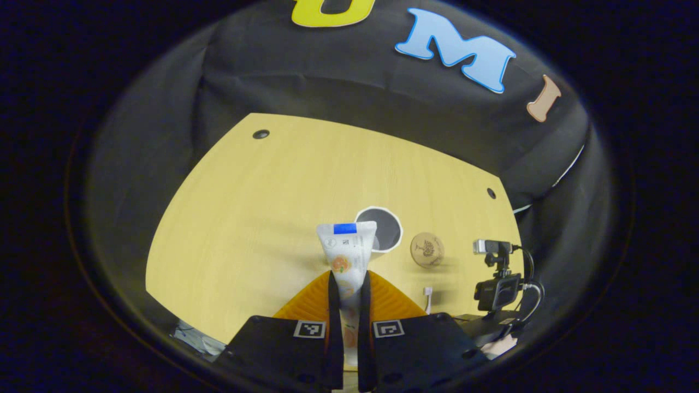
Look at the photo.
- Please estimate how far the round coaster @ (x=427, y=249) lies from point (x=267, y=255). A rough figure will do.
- 15in.
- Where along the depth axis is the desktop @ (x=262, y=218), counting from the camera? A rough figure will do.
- 14in.
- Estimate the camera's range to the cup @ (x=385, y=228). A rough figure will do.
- 13in.
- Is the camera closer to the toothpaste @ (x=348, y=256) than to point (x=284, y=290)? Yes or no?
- Yes.
